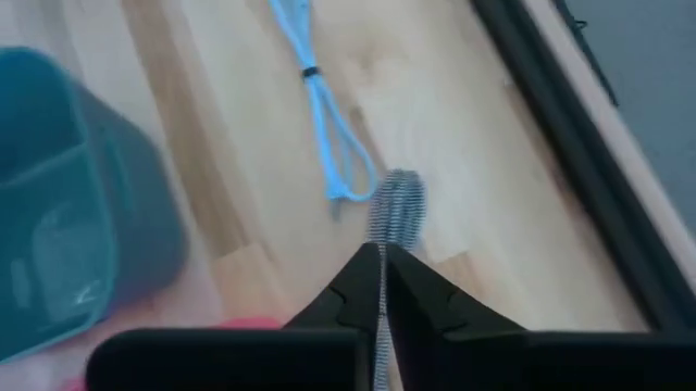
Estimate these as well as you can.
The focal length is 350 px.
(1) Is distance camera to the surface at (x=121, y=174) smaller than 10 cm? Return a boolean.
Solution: false
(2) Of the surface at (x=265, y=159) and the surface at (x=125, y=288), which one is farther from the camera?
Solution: the surface at (x=265, y=159)
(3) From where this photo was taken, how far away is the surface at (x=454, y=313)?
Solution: 6.3 cm
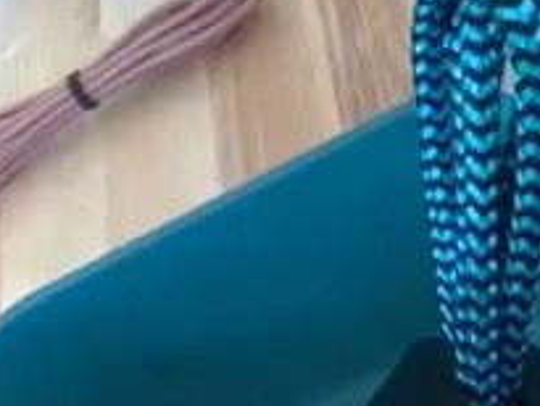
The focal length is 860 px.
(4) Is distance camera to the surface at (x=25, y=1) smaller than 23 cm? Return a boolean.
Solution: false
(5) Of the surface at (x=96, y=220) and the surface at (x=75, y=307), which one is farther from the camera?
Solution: the surface at (x=96, y=220)
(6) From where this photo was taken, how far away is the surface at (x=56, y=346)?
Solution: 18.6 cm
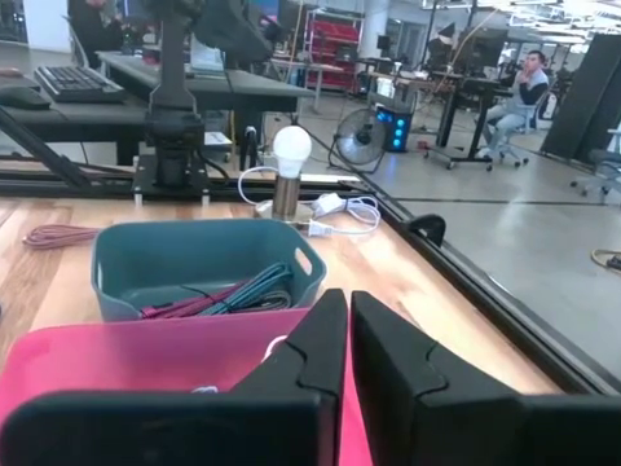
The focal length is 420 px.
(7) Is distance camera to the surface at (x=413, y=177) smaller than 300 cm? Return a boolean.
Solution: false
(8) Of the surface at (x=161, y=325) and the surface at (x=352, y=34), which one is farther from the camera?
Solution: the surface at (x=352, y=34)
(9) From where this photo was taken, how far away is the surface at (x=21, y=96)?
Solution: 82.1 cm
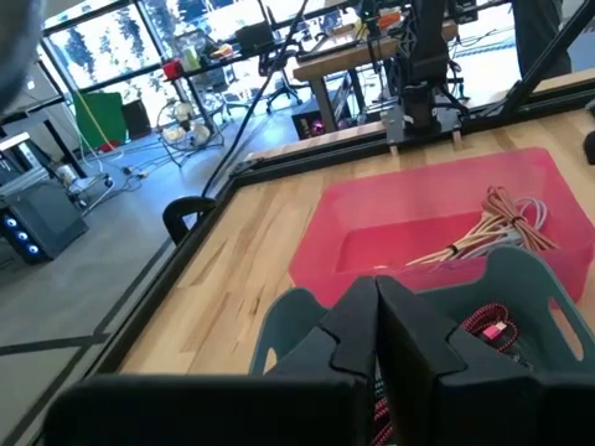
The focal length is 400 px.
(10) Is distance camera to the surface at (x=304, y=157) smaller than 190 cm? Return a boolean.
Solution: true
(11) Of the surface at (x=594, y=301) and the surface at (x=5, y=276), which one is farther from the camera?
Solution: the surface at (x=5, y=276)
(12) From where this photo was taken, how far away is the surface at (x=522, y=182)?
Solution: 41.0 cm
